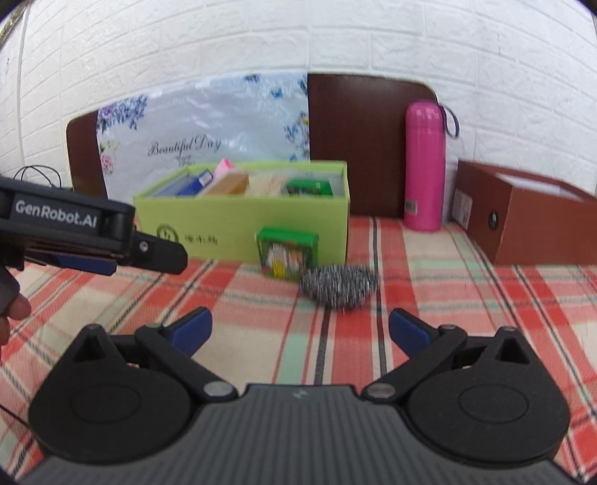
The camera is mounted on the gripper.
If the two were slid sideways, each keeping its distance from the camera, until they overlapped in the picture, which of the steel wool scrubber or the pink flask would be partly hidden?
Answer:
the pink flask
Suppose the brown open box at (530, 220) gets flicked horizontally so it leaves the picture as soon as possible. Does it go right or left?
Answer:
right
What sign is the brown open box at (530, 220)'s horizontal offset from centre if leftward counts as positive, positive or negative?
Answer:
negative
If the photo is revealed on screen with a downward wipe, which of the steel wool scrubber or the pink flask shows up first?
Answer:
the pink flask
